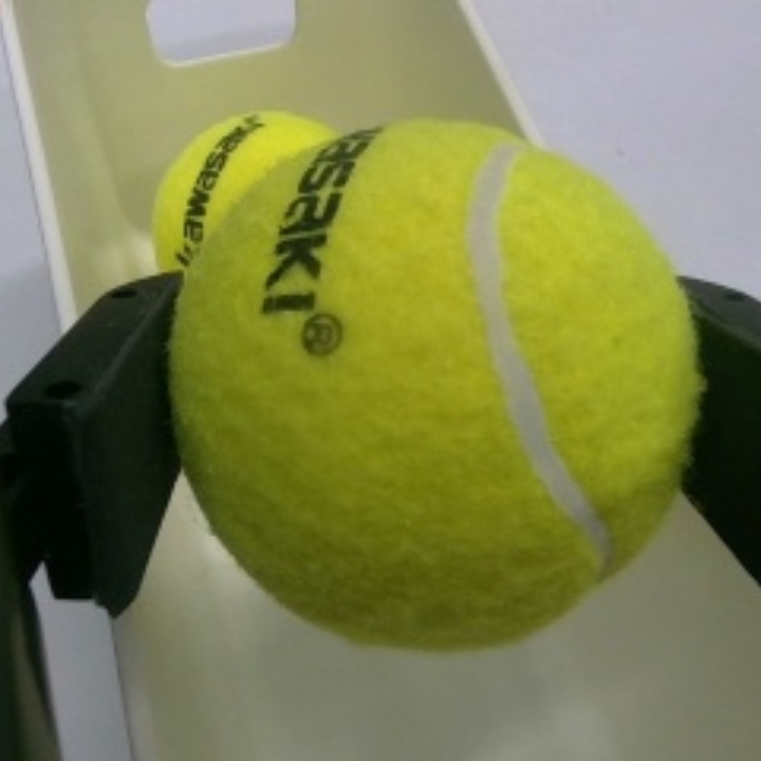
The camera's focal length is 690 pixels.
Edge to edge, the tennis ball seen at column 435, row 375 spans 0.064 m.
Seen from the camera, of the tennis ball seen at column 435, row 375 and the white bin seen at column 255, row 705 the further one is the white bin.
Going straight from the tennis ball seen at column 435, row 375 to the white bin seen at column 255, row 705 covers 0.139 m.
